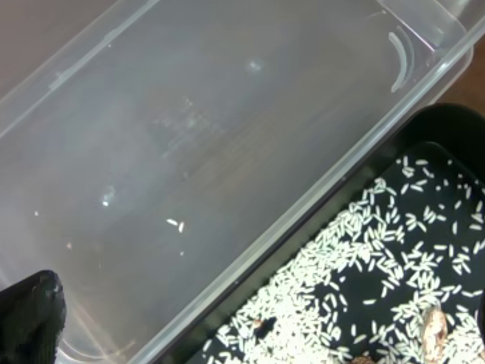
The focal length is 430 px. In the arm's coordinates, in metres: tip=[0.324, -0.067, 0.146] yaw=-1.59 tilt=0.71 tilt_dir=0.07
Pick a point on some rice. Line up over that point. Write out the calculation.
Rice: at (383, 255)
Going straight down, the gripper lands at: (291, 271)
Error right in the picture ≈ 0.051 m
Error up in the picture ≈ 0.008 m
Picture right, in the arm's axes = (cos(yaw), sin(yaw)) = (cos(-1.59), sin(-1.59)) = (-0.019, -1.000)
Picture up, in the arm's axes = (-sin(yaw), cos(yaw)) = (1.000, -0.019)
Move = error right · picture right + error up · picture up = 0.051 · (-0.019, -1.000) + 0.008 · (1.000, -0.019) = (0.007, -0.051) m
Goal = tip + move = (0.324, -0.067) + (0.007, -0.051) = (0.331, -0.118) m
Distance to move = √(0.007² + (-0.051)²) = 0.051 m
Lined up already (within 0.02 m)? 0.051 ≥ 0.02, so no
